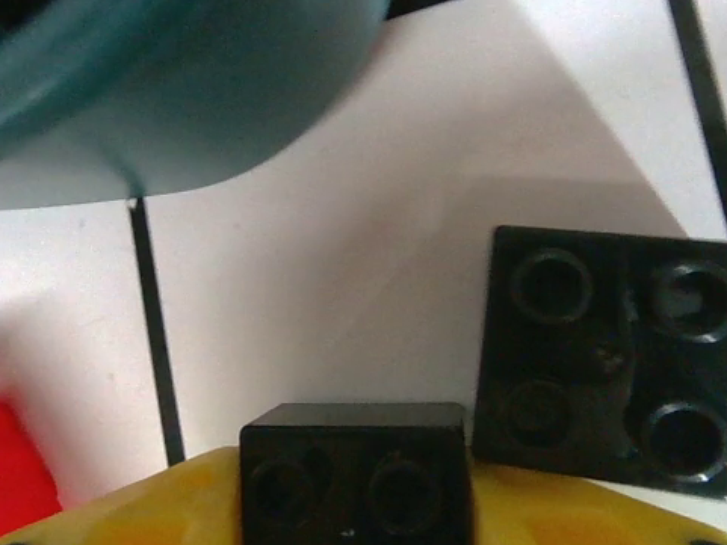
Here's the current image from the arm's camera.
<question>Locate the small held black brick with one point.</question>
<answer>357,506</answer>
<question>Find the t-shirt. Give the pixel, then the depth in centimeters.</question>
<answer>Can't see any t-shirt.</answer>
